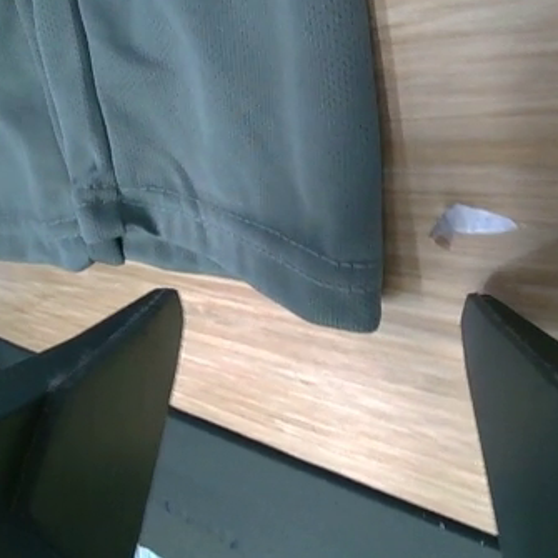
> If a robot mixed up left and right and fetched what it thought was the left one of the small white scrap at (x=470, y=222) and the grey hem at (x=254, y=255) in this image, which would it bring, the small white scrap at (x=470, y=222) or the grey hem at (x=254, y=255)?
the small white scrap
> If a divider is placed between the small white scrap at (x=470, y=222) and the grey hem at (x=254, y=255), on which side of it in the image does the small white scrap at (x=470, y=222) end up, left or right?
right
